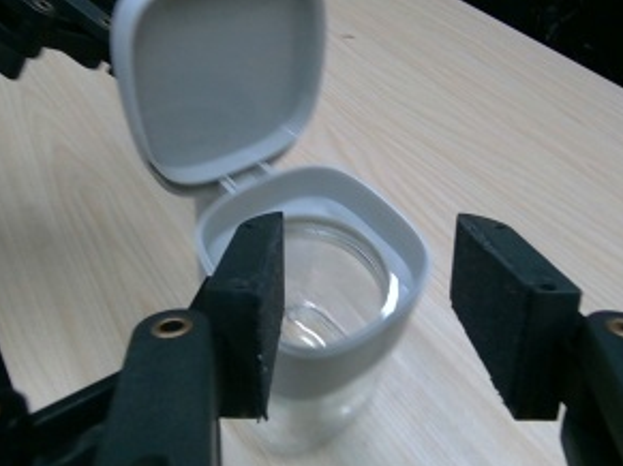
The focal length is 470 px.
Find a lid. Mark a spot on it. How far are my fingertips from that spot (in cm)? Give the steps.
Where the fingertips would meet: at (365, 246), depth ≈ 11.2 cm
Lid: at (217, 22), depth ≈ 15.8 cm
Forward = object depth - fingertip depth = 15.8 - 11.2 = 4.6 cm
Right of the fingertips ≈ -4.7 cm
Down from the fingertips ≈ -7.4 cm
Total distance = √(forward² + right² + down²) = √(4.6² + (-4.7)² + (-7.4)²) = 9.9 cm
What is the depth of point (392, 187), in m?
0.344
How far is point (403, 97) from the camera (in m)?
0.433
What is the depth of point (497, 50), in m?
0.529
